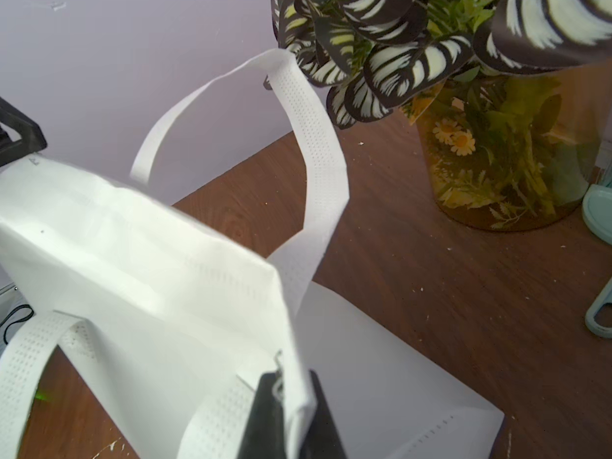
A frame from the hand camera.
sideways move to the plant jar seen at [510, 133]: right by 0.188 metres
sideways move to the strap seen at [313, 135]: right by 0.019 metres
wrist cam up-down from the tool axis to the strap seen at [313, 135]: up by 0.041 metres
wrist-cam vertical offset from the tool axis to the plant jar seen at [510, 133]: up by 0.017 metres
